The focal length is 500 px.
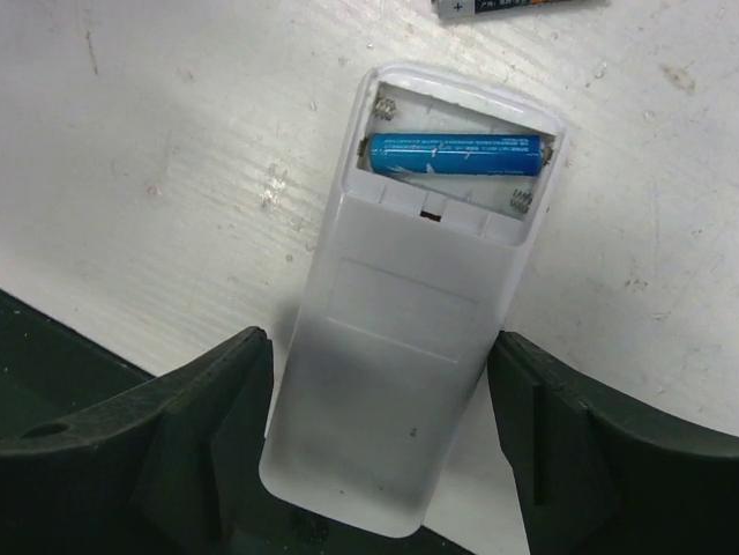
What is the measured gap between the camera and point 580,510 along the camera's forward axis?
0.08 m

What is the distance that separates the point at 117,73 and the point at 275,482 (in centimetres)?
12.9

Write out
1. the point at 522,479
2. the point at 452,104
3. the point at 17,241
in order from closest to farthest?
the point at 522,479, the point at 452,104, the point at 17,241

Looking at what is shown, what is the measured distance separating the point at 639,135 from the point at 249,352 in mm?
115

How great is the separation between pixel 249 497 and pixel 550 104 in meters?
0.16

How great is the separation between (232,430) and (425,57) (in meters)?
0.10

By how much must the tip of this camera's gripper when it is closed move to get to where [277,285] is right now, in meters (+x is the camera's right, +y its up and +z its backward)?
(-0.032, 0.016, -0.008)

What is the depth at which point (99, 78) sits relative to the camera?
0.491ft

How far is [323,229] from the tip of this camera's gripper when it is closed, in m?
0.04

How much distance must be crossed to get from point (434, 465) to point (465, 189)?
0.258 ft

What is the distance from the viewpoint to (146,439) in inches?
2.86

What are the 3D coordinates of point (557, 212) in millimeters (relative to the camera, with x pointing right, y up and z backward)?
(52, 18, -137)

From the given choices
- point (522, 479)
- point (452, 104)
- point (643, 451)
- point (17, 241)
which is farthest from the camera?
point (17, 241)

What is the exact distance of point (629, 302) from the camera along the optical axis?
0.14m

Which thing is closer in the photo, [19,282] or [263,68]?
[263,68]

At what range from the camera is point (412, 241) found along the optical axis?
0.416ft

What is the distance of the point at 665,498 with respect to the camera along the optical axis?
0.180 ft

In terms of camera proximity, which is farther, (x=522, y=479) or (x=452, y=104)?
(x=452, y=104)

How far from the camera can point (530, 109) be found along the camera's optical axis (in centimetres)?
12.9

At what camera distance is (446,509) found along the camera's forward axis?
16.8cm

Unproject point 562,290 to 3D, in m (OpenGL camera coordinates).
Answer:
(0.056, -0.004, -0.142)

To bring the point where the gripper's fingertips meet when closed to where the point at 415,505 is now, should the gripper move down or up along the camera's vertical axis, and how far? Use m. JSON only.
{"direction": "down", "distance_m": 0.049}

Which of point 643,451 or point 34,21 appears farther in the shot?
point 34,21

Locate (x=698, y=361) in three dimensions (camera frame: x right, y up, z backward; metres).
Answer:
(0.095, -0.024, -0.141)

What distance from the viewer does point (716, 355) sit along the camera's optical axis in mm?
139

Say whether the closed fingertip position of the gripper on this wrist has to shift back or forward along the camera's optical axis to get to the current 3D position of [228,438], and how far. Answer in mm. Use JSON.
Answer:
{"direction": "back", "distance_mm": 42}

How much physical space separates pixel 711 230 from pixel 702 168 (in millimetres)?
17
